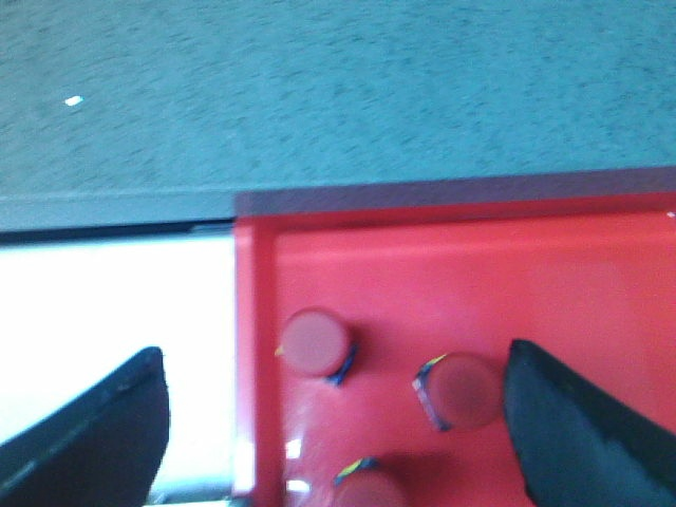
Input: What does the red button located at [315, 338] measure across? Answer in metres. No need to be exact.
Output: Best guess: 0.04 metres.
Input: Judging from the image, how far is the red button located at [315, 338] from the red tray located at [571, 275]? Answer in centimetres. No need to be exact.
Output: 19 centimetres or so.
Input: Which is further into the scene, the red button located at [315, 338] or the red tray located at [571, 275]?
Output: the red tray
